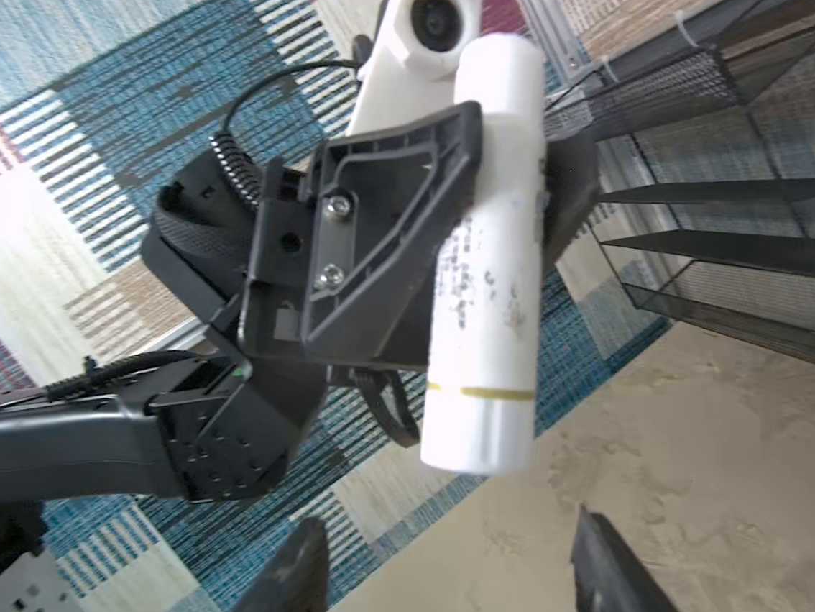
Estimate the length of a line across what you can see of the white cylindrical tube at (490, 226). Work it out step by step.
Actual size ≈ 8.9 cm
Edge pixels: (474, 473), (503, 34)
Size in pixels = √((503 - 474)² + (473 - 34)²) = 440 px
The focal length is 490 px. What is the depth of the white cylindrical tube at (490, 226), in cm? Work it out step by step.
Distance from the camera = focal length × actual size / size in pixels = 490 × 8.9 / 440 = 9.9 cm
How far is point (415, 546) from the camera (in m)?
0.667
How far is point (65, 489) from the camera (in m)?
0.246
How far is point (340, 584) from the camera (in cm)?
72.5
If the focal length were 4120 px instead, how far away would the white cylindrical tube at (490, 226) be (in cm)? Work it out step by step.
Distance from the camera = focal length × actual size / size in pixels = 4120 × 8.9 / 440 = 83.3 cm
